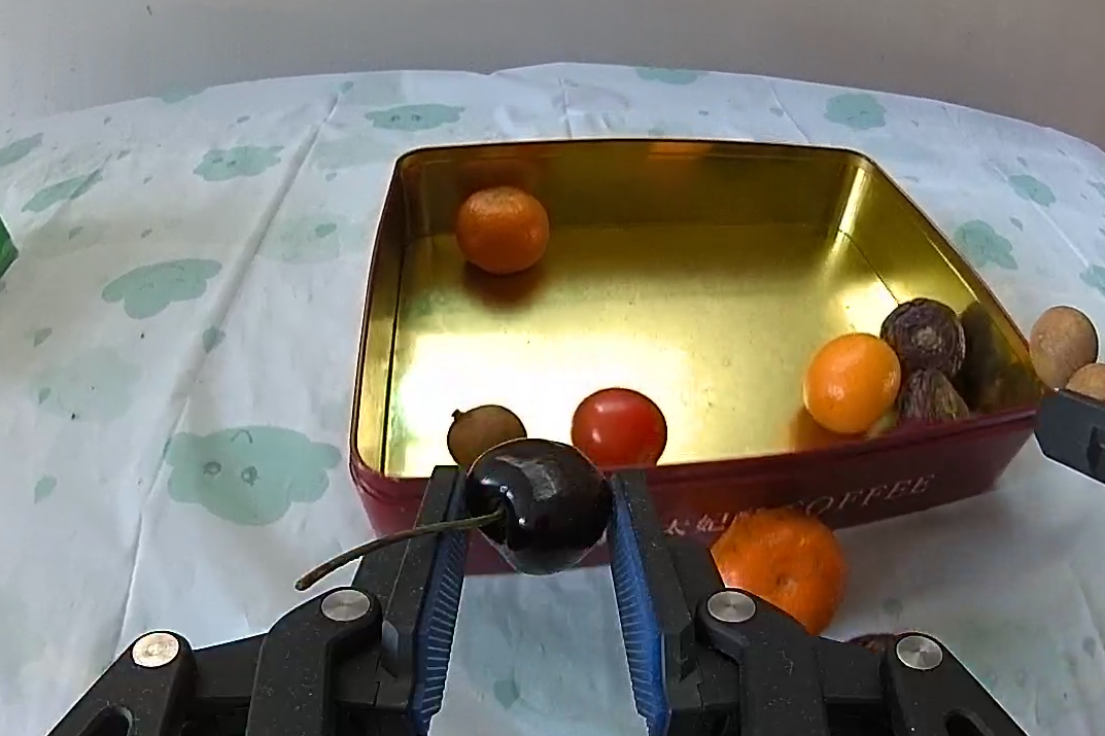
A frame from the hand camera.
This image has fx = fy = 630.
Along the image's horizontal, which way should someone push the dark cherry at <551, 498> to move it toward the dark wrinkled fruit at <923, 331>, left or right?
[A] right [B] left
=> A
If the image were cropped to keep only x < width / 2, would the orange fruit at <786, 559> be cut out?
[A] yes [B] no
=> A
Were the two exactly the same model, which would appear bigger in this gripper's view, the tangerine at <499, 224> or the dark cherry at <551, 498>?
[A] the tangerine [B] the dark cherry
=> B
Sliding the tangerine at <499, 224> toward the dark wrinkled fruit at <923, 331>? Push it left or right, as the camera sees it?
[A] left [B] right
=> B
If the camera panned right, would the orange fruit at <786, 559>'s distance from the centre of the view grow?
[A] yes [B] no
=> B
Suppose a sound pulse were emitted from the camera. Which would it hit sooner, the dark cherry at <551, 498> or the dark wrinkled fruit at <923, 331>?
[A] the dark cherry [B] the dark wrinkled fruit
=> A
